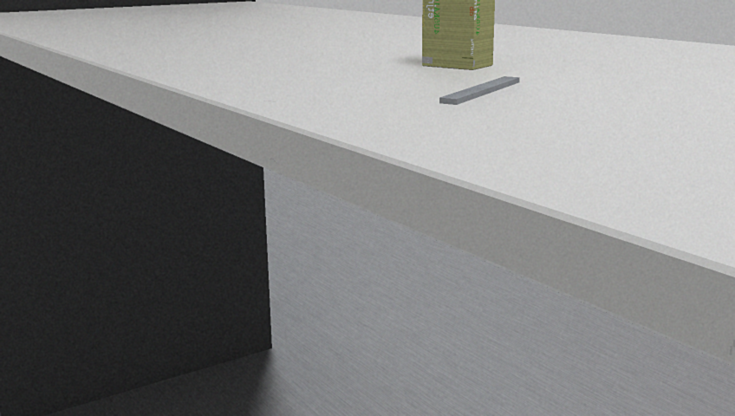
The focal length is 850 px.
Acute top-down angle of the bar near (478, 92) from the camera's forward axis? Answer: 32 degrees
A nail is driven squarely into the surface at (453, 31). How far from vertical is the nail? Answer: 90 degrees
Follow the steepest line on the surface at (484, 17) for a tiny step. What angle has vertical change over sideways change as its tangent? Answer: 90 degrees
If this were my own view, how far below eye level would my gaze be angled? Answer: 17 degrees
